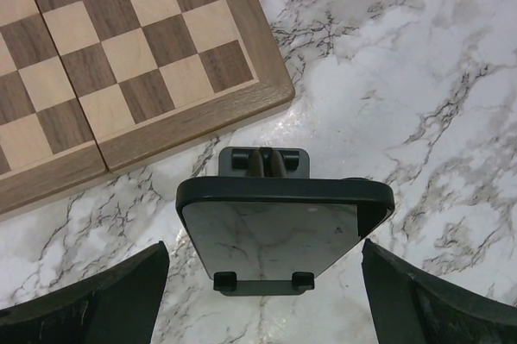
* **sideways alignment to the black phone stand at (258, 160) (m; positive means right):** -0.007
* **the chessboard at (129, 78) left/right of gripper:** left
* **jaw tips to the black phone stand at (258, 160) forward along the approach axis (m):** 0.089
